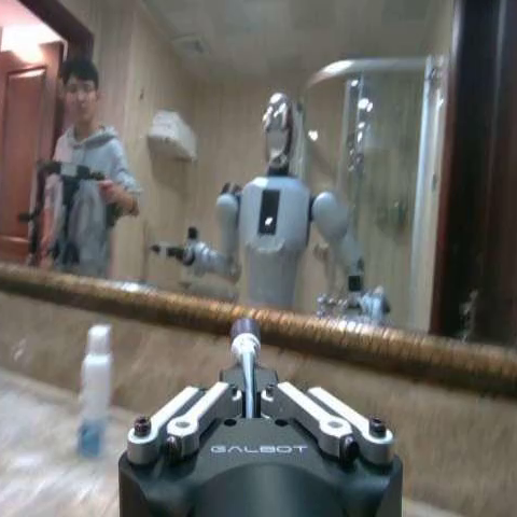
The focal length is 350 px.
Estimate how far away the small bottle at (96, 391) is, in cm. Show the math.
Physical size ~ 3.7 cm
Opposite edges: (81, 390), (109, 392)
Size in the image = sqrt((109 - 81)**2 + (392 - 390)**2) = 28 px
Distance = focal length * physical size / size in the image = 350 * 3.7 / 28 = 46.2 cm
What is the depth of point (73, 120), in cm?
177.8
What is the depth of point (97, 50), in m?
2.45
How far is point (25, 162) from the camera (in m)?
2.39
